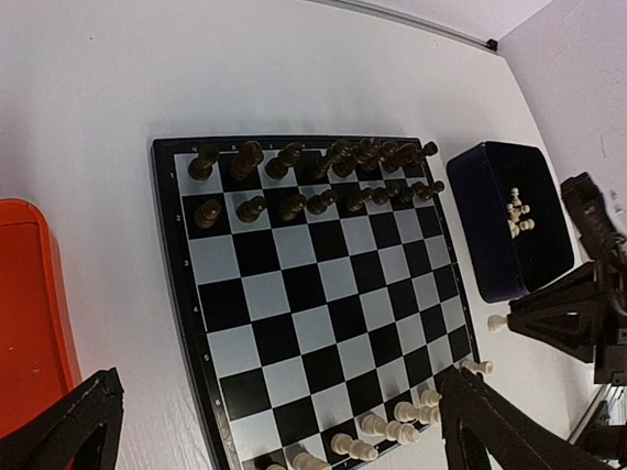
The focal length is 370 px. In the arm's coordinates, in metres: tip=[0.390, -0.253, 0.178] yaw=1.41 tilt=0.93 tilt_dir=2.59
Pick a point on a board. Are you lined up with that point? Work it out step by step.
Board: at (320, 320)
Going straight down, the gripper lands at: (169, 367)
Offset right in the picture: about 0.107 m
Offset up in the picture: about 0.039 m
Picture right, in the arm's axes = (cos(yaw), sin(yaw)) = (cos(1.41), sin(1.41)) = (0.160, 0.987)
Picture up, in the arm's axes = (-sin(yaw), cos(yaw)) = (-0.987, 0.160)
Move = offset right * picture right + offset up * picture up = 0.107 * (0.160, 0.987) + 0.039 * (-0.987, 0.160) = (-0.021, 0.112) m
Target = tip + move = (0.390, -0.253) + (-0.021, 0.112) = (0.369, -0.141) m
Distance to move = sqrt((-0.021)^2 + 0.112^2) = 0.114 m
Lined up (within 0.02 m)? 0.114 >= 0.02, so no
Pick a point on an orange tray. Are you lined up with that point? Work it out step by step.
Orange tray: at (8, 349)
Going straight down, the gripper lands at: (169, 367)
Offset right in the picture: about -0.112 m
Offset up in the picture: about -0.002 m
Picture right, in the arm's axes = (cos(yaw), sin(yaw)) = (cos(1.41), sin(1.41)) = (0.160, 0.987)
Picture up, in the arm's axes = (-sin(yaw), cos(yaw)) = (-0.987, 0.160)
Move = offset right * picture right + offset up * picture up = -0.112 * (0.160, 0.987) + (-0.002) * (-0.987, 0.160) = (-0.016, -0.111) m
Target = tip + move = (0.390, -0.253) + (-0.016, -0.111) = (0.374, -0.364) m
Distance to move = sqrt((-0.016)^2 + (-0.111)^2) = 0.112 m
Lined up (within 0.02 m)? 0.112 >= 0.02, so no
